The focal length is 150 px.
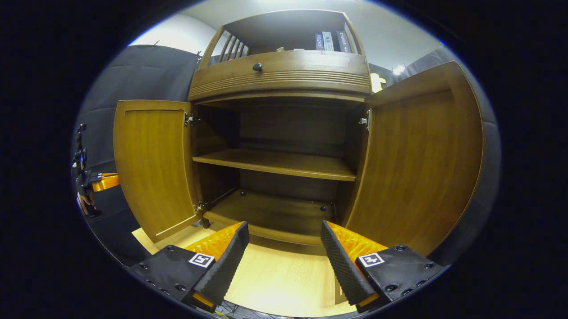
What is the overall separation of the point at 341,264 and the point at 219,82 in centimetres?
51.5

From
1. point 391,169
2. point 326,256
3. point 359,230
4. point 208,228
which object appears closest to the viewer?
point 391,169

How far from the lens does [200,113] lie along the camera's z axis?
0.426m

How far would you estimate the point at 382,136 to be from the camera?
21.9 cm

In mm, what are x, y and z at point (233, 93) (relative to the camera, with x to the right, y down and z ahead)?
(-145, -216, 357)

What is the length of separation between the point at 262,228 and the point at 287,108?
1.861 feet

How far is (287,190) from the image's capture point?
72.3cm

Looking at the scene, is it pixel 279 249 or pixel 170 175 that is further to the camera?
pixel 279 249

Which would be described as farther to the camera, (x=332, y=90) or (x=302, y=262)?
(x=302, y=262)

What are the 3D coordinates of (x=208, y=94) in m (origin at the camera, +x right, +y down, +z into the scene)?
(-0.236, -0.231, 0.364)

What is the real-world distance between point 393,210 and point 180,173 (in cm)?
55.3

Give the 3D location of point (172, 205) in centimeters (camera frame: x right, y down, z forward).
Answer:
(-37.5, 17.1, 35.6)

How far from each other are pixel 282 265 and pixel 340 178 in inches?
16.82

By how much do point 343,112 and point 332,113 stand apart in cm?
5.1

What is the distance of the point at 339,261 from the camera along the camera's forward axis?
75mm

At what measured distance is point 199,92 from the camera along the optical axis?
14.51 inches

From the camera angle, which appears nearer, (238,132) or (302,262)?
(302,262)

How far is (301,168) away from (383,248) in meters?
0.311

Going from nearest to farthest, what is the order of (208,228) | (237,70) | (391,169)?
(391,169) < (237,70) < (208,228)

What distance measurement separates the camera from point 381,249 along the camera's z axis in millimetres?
69

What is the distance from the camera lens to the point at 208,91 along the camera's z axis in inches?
14.30

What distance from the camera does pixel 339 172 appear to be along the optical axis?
34.5 centimetres

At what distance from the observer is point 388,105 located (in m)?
0.185
